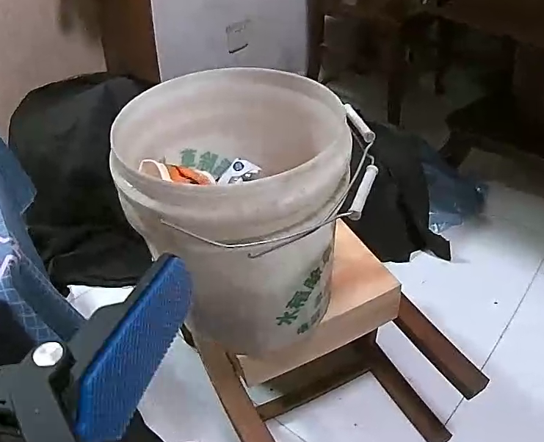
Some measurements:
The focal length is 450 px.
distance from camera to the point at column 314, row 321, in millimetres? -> Roughly 539 mm from the viewpoint.
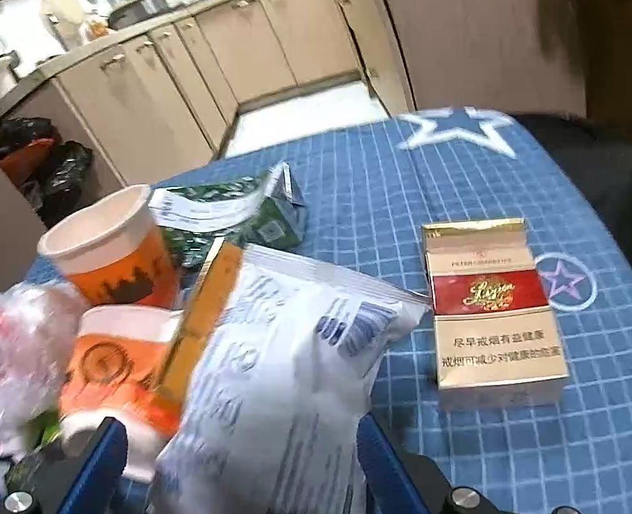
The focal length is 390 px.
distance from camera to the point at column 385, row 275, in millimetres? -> Roughly 218 mm from the viewpoint.
